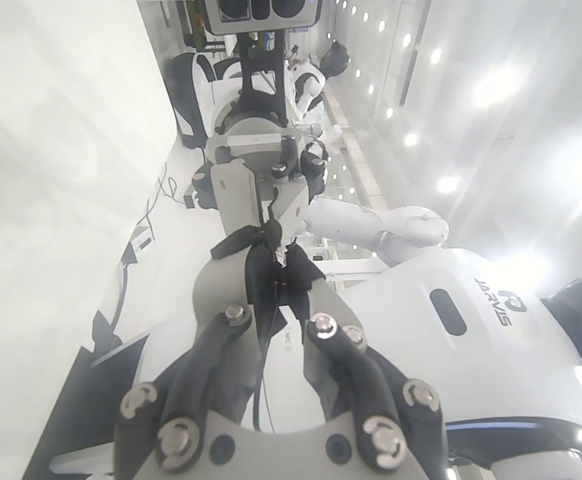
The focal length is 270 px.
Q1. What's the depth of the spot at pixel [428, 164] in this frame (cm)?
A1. 460.0 centimeters

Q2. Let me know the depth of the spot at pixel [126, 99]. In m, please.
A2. 0.488 meters

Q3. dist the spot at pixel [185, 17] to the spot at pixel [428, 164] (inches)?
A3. 153.9 inches

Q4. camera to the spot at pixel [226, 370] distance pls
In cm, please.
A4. 7.5 centimeters

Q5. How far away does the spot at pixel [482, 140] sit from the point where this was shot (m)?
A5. 3.716 meters

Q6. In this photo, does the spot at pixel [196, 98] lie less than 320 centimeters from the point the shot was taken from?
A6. Yes

